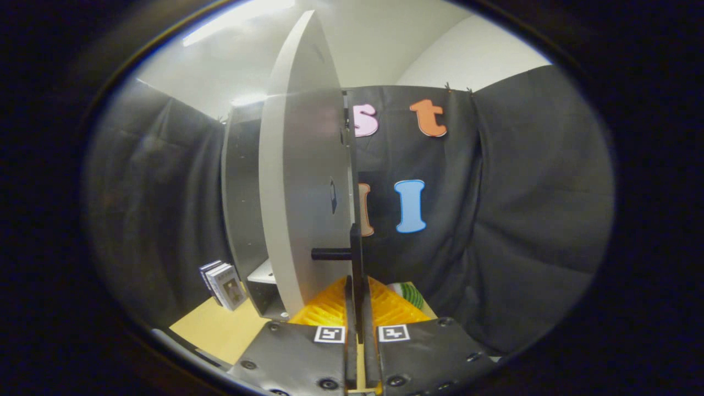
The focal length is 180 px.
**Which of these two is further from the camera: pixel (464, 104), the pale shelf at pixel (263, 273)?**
pixel (464, 104)

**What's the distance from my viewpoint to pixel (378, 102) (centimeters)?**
82.8 cm

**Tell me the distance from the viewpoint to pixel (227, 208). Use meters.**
0.406 m

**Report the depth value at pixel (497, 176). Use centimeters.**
72.4 cm

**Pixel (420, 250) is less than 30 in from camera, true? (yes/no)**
no

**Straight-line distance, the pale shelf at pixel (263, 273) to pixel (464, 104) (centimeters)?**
137.0 cm

